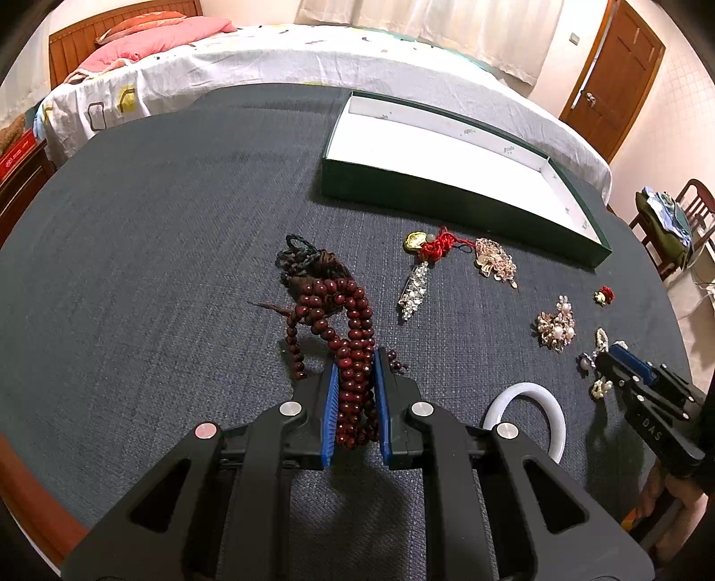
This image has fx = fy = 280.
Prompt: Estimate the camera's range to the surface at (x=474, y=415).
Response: 5.3 in

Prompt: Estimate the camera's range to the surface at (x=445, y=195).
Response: 7.9 in

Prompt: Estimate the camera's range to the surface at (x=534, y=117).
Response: 17.5 in

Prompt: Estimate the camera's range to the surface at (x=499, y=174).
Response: 12.0 in

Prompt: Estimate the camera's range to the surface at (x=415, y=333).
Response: 6.2 in

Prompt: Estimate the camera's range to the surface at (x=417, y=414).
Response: 2.8 in

